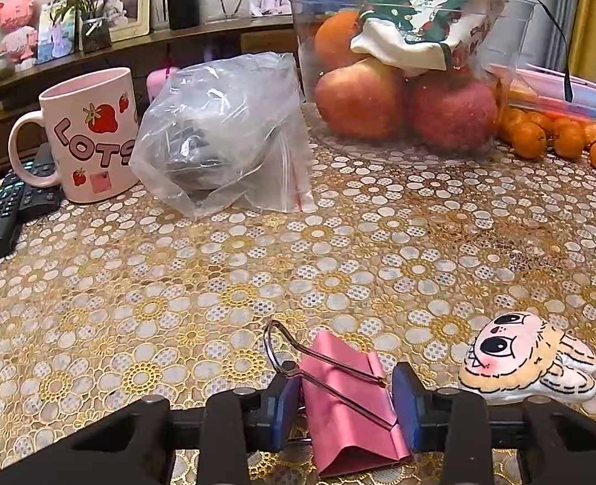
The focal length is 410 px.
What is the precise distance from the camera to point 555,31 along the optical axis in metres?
1.154

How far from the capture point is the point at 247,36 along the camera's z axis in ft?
4.254

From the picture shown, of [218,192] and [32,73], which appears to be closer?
[218,192]

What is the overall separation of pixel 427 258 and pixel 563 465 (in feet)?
0.585

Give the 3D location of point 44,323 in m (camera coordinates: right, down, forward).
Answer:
(-0.148, 0.043, 0.206)

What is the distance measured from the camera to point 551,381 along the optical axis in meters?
0.124

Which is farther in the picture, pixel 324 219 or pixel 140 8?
pixel 140 8

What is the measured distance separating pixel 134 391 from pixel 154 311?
0.051 m

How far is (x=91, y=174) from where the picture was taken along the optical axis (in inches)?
11.77

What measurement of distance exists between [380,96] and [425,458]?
0.278m

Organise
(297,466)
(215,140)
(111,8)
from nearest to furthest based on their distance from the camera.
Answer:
(297,466)
(215,140)
(111,8)

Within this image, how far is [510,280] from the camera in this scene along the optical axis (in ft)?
0.682

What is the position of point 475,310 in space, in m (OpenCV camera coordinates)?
(0.088, 0.033, 0.193)

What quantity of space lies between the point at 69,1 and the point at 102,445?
1853 mm

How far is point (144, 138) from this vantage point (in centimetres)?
24.8

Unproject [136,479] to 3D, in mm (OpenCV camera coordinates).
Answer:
(-29, 39, 59)

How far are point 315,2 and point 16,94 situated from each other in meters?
1.590

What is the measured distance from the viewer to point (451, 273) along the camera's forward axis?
217 millimetres

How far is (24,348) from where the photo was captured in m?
0.191

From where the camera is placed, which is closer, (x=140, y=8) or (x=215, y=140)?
(x=215, y=140)

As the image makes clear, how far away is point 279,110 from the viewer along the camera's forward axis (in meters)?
0.304

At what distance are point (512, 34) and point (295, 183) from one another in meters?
0.247

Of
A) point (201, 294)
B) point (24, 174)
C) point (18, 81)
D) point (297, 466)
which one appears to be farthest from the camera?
point (18, 81)
